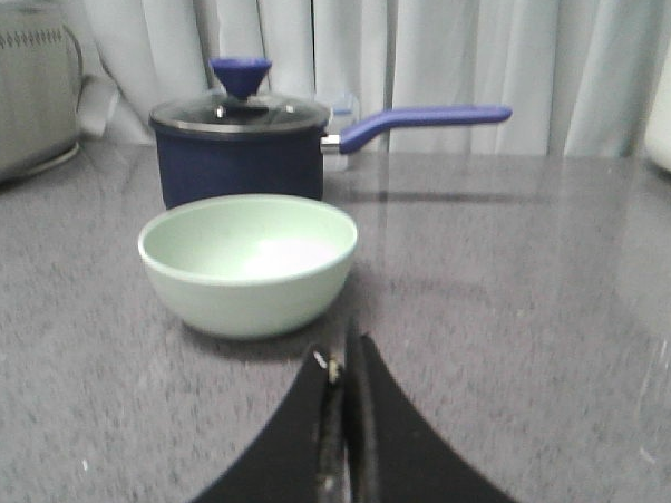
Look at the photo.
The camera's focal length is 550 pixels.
Input: Less than 170cm from the camera: is that where pixel (317, 21) is?
Output: Yes.
Input: Given pixel (597, 415) and pixel (196, 252), return the one farther from the camera.
Output: Pixel (196, 252).
Input: Who's farther from the camera here, pixel (650, 443) or pixel (388, 136)?
Output: Pixel (388, 136).
Input: Please tell me the depth of pixel (416, 0) as seen from the camera.
Output: ~65.7cm.
Input: Tell me how far it is between pixel (317, 21) and pixel (650, 443).
Output: ~60.4cm.
